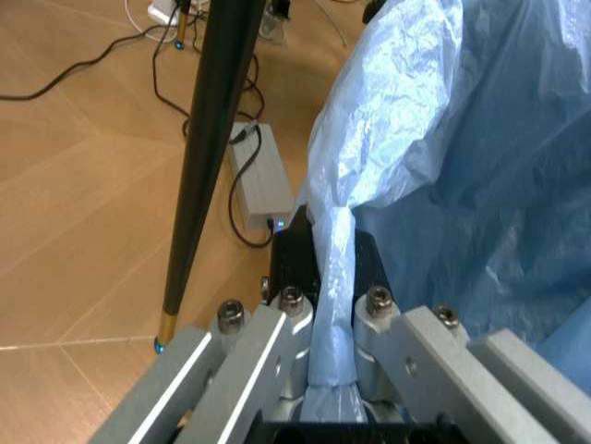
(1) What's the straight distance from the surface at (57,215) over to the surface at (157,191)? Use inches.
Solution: 7.4in
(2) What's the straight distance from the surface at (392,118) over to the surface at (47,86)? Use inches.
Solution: 35.8in
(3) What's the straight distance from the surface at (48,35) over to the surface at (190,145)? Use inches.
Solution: 31.6in
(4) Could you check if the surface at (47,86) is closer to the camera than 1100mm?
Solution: Yes
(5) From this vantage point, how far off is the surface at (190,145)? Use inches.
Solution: 12.2in
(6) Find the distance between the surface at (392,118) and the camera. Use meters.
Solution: 0.108m
